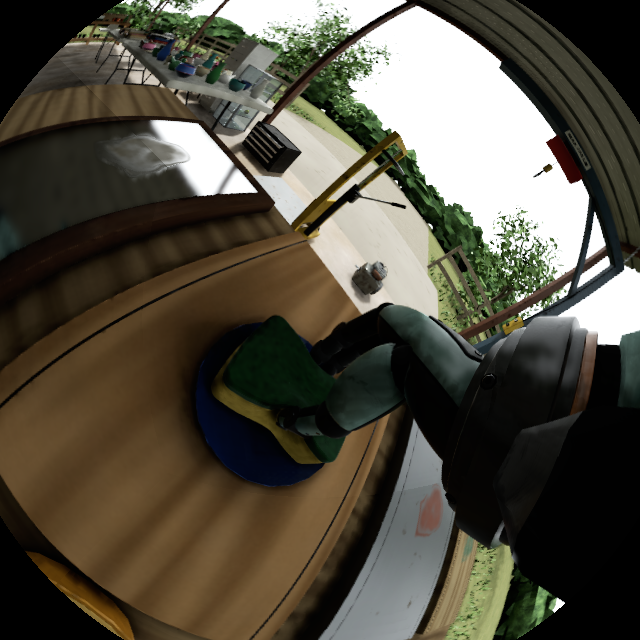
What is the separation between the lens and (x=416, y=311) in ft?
0.314

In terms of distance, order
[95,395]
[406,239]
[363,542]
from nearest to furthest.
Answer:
1. [95,395]
2. [363,542]
3. [406,239]

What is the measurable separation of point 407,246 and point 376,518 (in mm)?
5927

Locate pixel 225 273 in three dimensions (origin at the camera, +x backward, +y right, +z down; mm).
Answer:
(-197, -89, -44)

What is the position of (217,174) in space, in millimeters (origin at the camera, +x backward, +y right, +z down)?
(-247, -143, -203)

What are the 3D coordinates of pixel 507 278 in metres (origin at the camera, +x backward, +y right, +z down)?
(-5.660, 6.283, -1.391)

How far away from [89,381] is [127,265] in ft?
0.365

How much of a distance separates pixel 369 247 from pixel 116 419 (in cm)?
323.7

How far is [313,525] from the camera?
0.448ft

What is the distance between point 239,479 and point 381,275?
82.37 inches

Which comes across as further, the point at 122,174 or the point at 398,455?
the point at 398,455

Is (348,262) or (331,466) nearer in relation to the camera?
(331,466)

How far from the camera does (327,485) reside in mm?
167

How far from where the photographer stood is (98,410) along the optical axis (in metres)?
0.081

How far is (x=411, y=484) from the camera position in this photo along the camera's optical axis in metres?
0.243

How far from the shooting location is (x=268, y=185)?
5.424 feet

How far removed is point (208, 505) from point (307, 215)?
5.314 ft

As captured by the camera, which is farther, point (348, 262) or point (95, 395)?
point (348, 262)

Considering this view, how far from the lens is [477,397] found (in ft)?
0.124

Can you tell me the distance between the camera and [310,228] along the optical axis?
1.733 m

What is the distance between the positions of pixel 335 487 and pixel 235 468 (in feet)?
0.354

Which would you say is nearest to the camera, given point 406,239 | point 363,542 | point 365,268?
point 363,542

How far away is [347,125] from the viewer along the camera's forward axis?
59.701 feet
